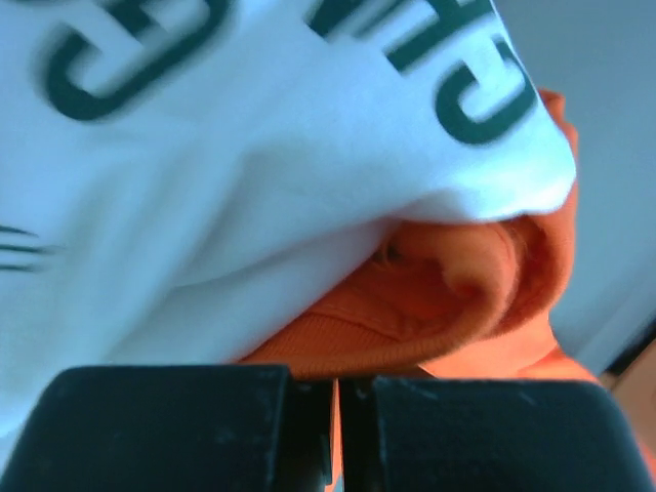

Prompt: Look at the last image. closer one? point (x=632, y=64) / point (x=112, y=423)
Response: point (x=112, y=423)

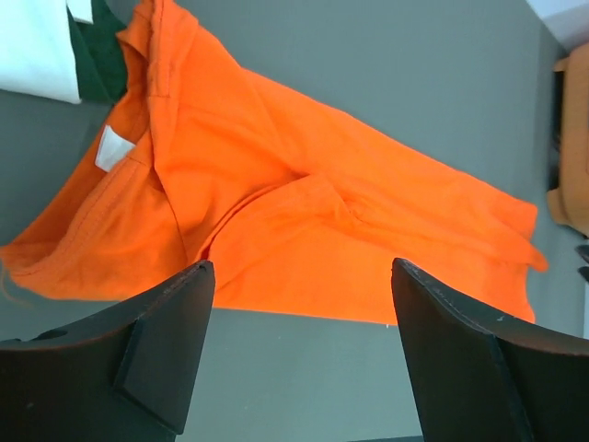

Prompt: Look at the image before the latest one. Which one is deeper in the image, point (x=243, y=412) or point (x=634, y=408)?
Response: point (x=634, y=408)

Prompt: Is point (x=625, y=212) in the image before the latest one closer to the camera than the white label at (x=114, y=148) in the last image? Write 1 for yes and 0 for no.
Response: 0

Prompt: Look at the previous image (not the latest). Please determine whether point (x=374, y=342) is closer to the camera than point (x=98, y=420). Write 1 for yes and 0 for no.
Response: 0

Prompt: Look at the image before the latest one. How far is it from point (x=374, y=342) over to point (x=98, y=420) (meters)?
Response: 0.07 m

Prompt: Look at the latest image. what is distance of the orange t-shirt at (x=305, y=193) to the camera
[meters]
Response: 0.30 m

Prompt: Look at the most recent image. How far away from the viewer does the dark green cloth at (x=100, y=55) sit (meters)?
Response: 0.23 m

